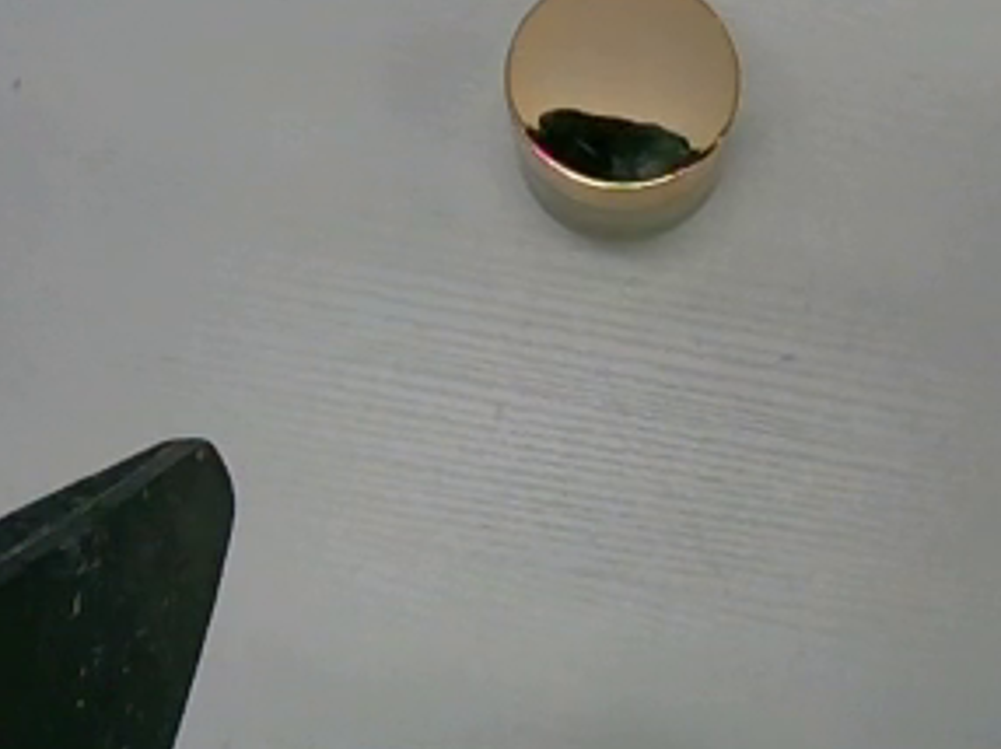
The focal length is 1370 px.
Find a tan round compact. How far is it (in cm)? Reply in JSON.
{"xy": [617, 61], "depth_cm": 31.7}
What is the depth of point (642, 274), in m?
0.353
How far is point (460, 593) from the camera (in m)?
0.334
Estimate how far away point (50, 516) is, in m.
0.117
